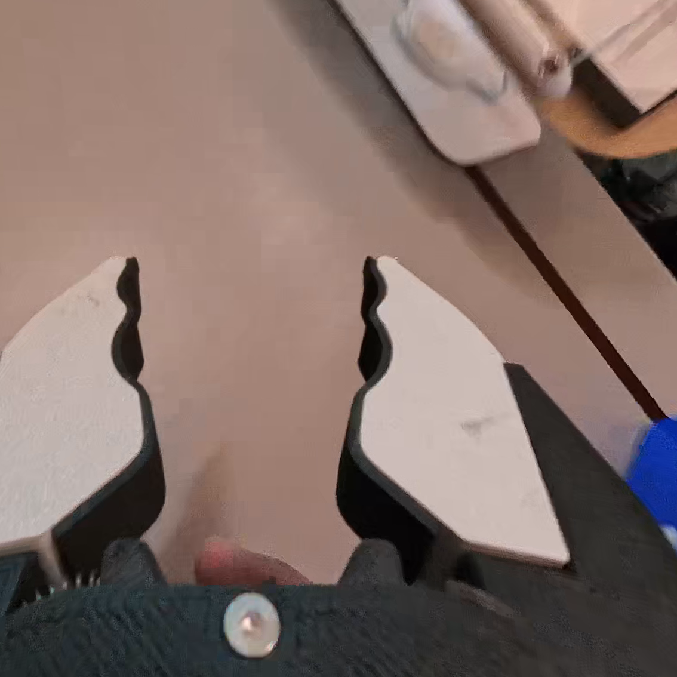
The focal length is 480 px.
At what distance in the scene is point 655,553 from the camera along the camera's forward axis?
72mm

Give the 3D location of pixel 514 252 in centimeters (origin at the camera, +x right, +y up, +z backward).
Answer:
(12.6, 6.9, -38.8)

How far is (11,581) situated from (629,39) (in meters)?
0.35

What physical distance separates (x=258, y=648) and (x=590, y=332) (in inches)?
15.84

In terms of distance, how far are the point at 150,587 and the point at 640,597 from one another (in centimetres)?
5.7

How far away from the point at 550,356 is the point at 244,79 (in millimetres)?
280

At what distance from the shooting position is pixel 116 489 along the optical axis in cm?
6.5

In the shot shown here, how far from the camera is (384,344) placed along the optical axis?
0.322 ft

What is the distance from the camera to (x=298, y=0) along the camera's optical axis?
35.3 cm

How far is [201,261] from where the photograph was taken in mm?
235

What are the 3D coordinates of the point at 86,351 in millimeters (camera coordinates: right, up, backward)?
(-48, -2, -85)

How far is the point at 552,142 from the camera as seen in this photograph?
488 millimetres

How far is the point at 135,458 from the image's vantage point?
0.07m

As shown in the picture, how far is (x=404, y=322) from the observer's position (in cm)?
10.5

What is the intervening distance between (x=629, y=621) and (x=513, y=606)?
12 millimetres

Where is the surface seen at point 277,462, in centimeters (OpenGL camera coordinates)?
(-3.1, -5.6, -22.6)

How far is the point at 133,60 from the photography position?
0.25 meters
